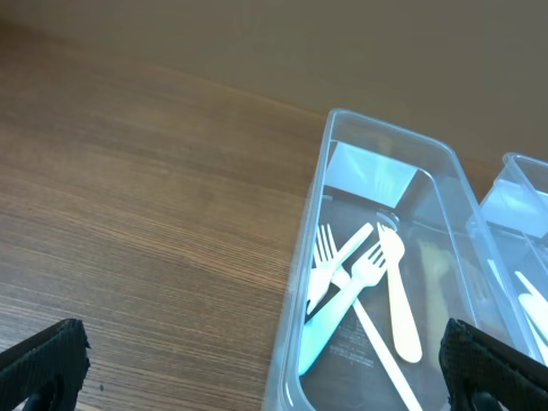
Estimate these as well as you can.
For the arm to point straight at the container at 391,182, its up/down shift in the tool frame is 8.4 centimetres down.
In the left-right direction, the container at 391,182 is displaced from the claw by 13.9 centimetres right.
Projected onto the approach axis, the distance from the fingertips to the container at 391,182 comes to 31.0 centimetres.
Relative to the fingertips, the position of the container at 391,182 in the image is higher.
